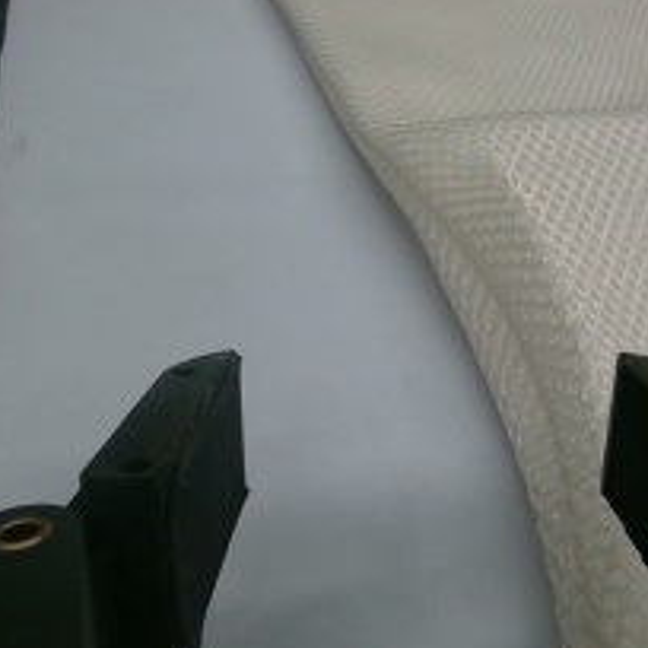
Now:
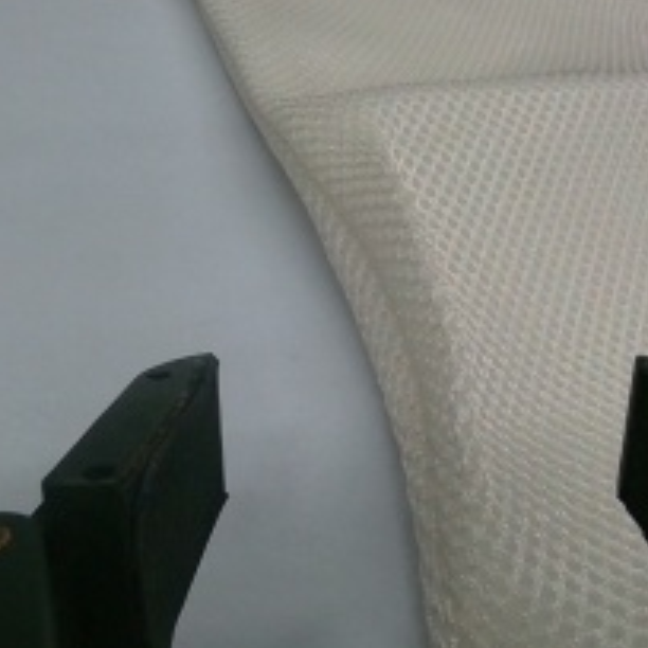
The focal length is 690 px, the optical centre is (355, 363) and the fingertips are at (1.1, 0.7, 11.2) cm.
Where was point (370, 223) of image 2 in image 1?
[490, 247]
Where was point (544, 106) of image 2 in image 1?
out of view
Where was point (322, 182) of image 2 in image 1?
[436, 207]
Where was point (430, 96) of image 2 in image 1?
[546, 125]
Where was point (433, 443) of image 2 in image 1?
[570, 474]
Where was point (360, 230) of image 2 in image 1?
[479, 254]
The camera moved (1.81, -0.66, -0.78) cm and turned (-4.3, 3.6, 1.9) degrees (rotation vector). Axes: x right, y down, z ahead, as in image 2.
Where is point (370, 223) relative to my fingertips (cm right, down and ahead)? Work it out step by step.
In image 1: (490, 247)
Lens distortion: small
Corrected for the turn = (490, 247) rotated by (4.3, -3.6, -1.9) degrees = (442, 191)
Shift in x = 442 - 370 = 72 px
Pixels from centre = 442 - 355 = 87 px
Depth = (focal length * move right - pixels from centre * move ahead) / shift = (690 * 1.81 - 87 * (-0.78)) / 72 = (1248.9 - (-67.86)) / 72 = 1316.76 / 72 = 18.3 cm
Right of the camera = (x - centre x) * depth / focal length = (370 - 355) * 18.3 / 690 = 0.4 cm
Down from the camera = (y - centre y) * depth / focal length = (223 - 363) * 18.3 / 690 = -3.7 cm
Offset = (right, down, depth) - fingertips = (0.4, -3.7, 18.3) - (1.1, 0.7, 11.2) = (-0.7, -4.4, 7.1) cm
If I closed now, would that point be between the fingertips? no
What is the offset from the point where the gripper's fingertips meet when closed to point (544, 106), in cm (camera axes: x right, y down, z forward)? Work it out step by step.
In image 1: out of view, so can't triangulate
Depth: about 22.2 cm
Right of the camera = (x - centre x) * depth / focal length = (544 - 355) * 22.2 / 690 = 6.1 cm
Down from the camera = (y - centre y) * depth / focal length = (106 - 363) * 22.2 / 690 = -8.3 cm
Offset = (right, down, depth) - fingertips = (6.1, -8.3, 22.2) - (1.1, 0.7, 11.2) = (5.0, -9.0, 11.0) cm
If I closed now, would that point be between the fingertips? no
